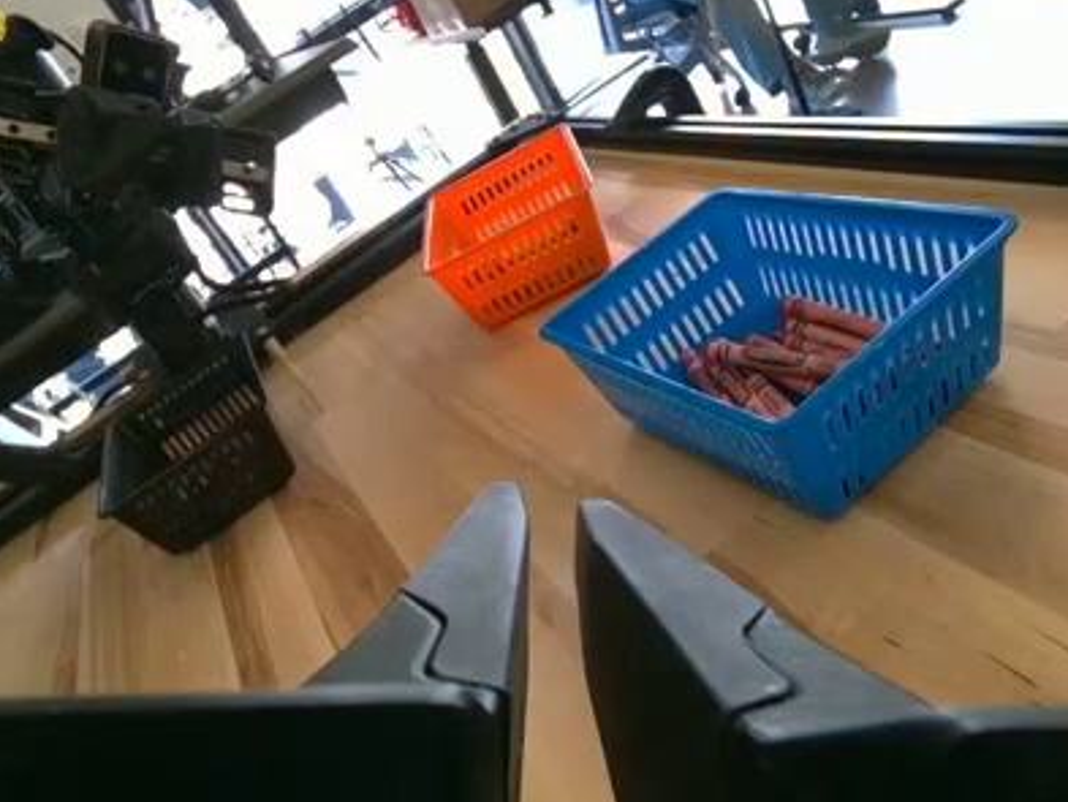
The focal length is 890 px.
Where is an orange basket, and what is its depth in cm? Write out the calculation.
Position in the image: (514, 246)
Opposite edges: (431, 273), (591, 193)
Apparent span = √((591 − 431)² + (273 − 193)²) = 179 px
True span ≈ 10.3 cm
Distance from the camera = focal length × true span ÷ apparent span = 890 × 10.3 ÷ 179 = 51.2 cm
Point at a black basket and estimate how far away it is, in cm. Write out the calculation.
Position in the image: (194, 458)
Opposite edges: (112, 516), (265, 403)
Apparent span = √((265 − 112)² + (516 − 403)²) = 190 px
True span ≈ 10.3 cm
Distance from the camera = focal length × true span ÷ apparent span = 890 × 10.3 ÷ 190 = 48.2 cm
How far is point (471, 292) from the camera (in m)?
0.532
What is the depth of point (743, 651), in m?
0.068
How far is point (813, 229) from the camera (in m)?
0.362
